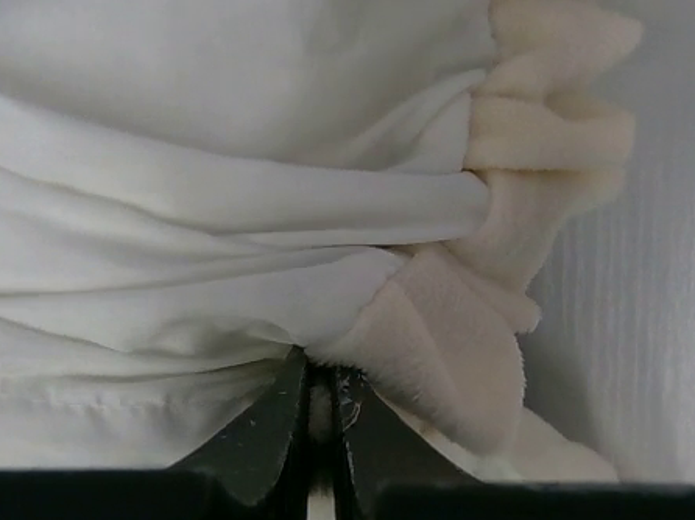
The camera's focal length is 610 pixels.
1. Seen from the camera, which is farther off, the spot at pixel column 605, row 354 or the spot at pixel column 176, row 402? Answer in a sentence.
The spot at pixel column 605, row 354 lies farther out.
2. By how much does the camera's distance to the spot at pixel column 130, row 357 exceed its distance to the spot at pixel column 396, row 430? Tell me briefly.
Around 50 millimeters deeper.
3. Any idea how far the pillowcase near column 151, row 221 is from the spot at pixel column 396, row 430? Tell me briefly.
approx 74 millimeters
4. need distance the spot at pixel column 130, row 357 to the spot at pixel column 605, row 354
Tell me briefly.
About 150 millimeters, straight-line.
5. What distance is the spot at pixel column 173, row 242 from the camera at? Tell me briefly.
Approximately 134 millimeters.
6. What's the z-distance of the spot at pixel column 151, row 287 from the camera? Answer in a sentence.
I'd estimate 136 millimeters.
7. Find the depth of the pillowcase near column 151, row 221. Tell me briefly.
Somewhere near 134 millimeters.
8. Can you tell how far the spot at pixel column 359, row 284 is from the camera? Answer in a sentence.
The depth is 131 millimeters.
